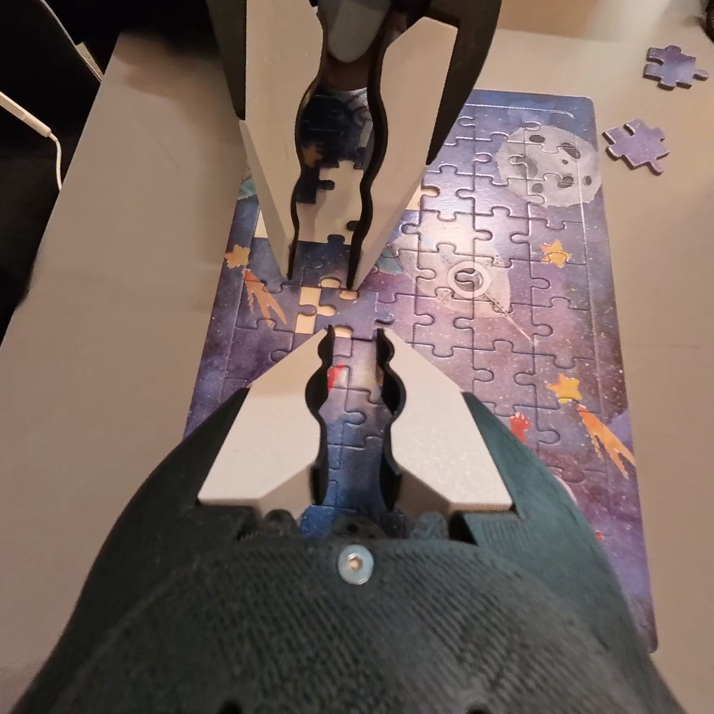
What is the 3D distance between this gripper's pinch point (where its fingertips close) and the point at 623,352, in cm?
13.8

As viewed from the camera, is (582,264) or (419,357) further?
(582,264)

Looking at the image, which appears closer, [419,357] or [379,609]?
[379,609]

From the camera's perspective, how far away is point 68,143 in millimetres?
190

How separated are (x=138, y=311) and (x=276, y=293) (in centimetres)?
7.4

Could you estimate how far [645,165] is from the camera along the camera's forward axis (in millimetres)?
182

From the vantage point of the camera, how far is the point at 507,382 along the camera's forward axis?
150 mm

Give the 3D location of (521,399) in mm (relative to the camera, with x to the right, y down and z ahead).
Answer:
(81, 21, 148)

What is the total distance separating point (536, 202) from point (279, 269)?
0.509 feet

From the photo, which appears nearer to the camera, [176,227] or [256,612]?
[256,612]

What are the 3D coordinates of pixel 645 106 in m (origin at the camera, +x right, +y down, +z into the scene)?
(0.186, -0.162, 0.194)

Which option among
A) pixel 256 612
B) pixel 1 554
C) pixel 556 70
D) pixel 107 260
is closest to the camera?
pixel 256 612

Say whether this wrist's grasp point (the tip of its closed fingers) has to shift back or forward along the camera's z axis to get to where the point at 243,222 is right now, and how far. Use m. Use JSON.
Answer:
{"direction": "forward", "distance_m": 0.021}

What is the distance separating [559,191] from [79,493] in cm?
29.9

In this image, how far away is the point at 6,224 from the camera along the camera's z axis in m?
0.158

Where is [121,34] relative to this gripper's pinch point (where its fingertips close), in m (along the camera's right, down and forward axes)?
(-0.165, -0.212, 0.058)

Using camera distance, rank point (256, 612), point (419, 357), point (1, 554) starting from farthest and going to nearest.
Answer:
point (1, 554)
point (419, 357)
point (256, 612)

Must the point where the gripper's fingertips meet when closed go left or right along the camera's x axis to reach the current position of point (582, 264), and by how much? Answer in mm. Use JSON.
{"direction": "right", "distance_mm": 125}

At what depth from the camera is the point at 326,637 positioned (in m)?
0.042

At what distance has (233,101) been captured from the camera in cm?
10.5

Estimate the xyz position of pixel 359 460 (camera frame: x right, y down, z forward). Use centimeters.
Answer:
(0.1, 4.9, 14.1)

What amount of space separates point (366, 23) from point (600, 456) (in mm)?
211

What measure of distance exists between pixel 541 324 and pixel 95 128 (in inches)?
11.59

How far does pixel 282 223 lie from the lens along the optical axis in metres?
0.129

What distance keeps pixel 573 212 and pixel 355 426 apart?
0.576 ft

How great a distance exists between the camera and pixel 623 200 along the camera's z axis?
6.94 inches

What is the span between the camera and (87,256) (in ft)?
0.553
